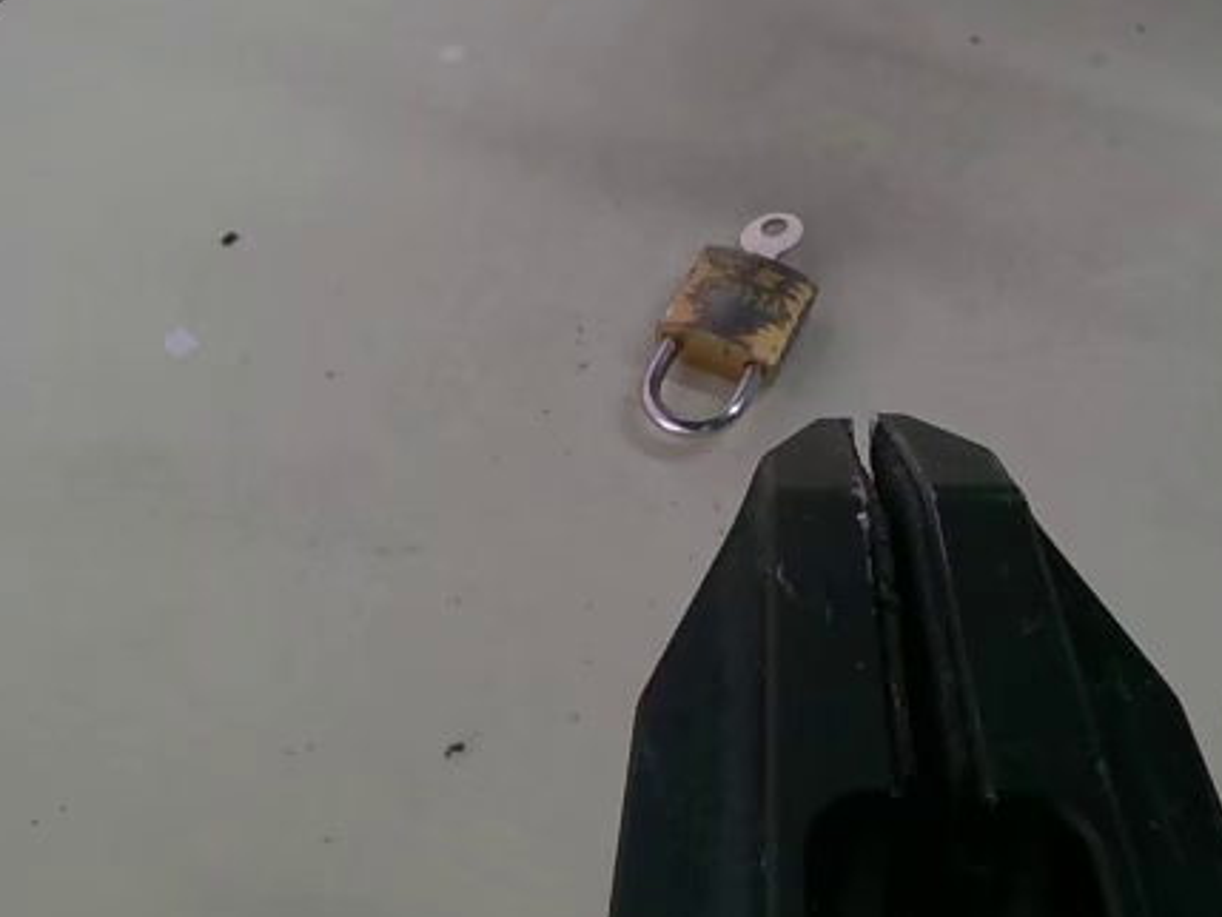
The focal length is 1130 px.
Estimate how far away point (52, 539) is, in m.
0.17
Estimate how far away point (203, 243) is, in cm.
20.6
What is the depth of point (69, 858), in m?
0.14
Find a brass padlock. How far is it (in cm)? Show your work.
Pixel: (742, 306)
Endpoints: (677, 295), (785, 354)
Span in pixels = √((785 - 677)² + (354 - 295)²) = 123 px
Real span ≈ 2.3 cm
Distance from the camera = focal length · real span / span in pixels = 1130 · 2.3 / 123 = 21.1 cm
